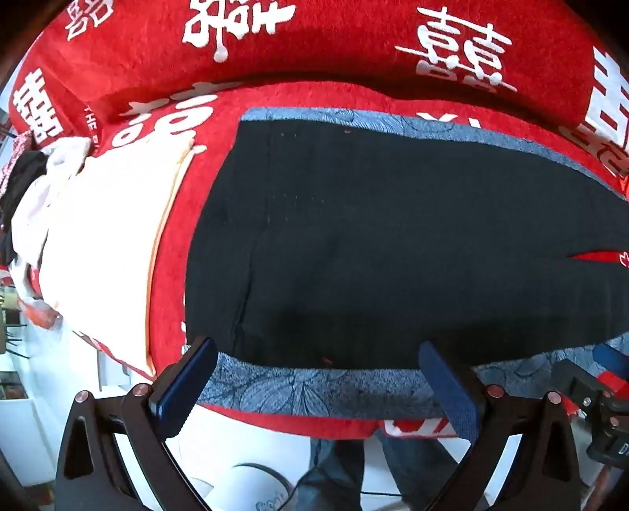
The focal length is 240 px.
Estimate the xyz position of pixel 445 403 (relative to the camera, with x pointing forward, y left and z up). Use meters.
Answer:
(0.075, -0.051, -0.054)

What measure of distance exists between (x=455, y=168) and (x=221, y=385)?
324mm

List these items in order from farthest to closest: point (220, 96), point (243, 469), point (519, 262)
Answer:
point (243, 469) → point (220, 96) → point (519, 262)

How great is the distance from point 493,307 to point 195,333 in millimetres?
265

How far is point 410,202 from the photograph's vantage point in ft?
0.70

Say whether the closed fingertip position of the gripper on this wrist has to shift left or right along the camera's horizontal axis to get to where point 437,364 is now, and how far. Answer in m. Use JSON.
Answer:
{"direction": "right", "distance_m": 0.050}

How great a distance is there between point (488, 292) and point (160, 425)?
23.7 cm

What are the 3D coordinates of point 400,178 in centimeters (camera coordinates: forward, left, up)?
(22.3, -8.5, 9.0)

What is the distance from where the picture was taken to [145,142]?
1.086 ft

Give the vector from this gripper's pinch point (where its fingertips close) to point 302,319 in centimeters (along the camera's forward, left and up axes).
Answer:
(6.0, 1.1, -0.7)

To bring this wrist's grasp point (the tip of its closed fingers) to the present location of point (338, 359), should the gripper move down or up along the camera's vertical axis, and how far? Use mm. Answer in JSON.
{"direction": "down", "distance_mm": 39}

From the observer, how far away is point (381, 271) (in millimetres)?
193

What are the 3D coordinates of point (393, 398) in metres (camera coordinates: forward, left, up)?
(0.176, -0.065, -0.110)

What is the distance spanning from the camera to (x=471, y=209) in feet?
0.67

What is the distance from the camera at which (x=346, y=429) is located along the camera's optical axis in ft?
0.72

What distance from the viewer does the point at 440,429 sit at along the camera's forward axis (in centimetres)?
19.1

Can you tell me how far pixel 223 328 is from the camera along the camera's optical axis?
0.19 m

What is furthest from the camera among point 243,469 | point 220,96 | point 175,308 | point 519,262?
point 243,469

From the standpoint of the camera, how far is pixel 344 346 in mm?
187

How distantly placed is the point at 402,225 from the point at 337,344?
0.385 feet

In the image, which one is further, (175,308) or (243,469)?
(243,469)

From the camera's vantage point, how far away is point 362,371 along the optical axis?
0.601 feet

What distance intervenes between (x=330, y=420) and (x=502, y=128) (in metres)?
0.46

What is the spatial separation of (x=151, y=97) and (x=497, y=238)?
67.2 centimetres

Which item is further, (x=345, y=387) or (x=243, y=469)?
(x=243, y=469)

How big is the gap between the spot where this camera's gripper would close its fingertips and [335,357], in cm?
7.0
